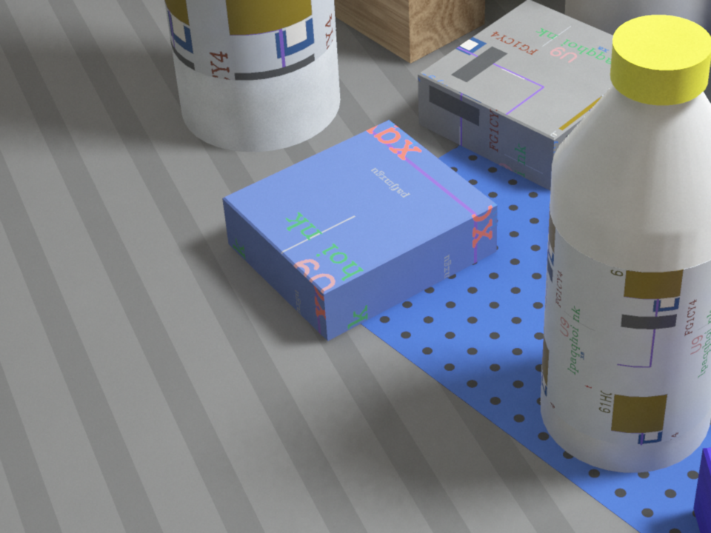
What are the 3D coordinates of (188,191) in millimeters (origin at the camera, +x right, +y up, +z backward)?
(-75, 34, -688)

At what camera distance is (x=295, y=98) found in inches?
27.29

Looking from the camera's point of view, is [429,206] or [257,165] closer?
[429,206]

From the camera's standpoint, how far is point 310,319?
0.617 m

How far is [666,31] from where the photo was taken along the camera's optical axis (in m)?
0.473

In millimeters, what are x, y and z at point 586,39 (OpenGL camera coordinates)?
(106, 105, -709)

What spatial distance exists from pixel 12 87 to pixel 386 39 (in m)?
0.185

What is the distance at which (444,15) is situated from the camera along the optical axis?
0.750 m

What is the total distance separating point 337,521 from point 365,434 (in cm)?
4.2

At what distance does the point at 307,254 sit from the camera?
611mm

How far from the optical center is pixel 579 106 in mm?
671

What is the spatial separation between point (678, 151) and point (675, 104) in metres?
0.015

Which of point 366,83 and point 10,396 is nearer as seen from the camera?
point 10,396

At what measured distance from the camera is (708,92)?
63.7 centimetres

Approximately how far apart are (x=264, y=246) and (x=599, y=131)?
184mm

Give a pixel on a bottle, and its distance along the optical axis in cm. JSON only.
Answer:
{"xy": [633, 259], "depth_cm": 48.7}

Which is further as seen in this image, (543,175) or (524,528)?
(543,175)

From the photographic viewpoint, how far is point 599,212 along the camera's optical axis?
0.484 m
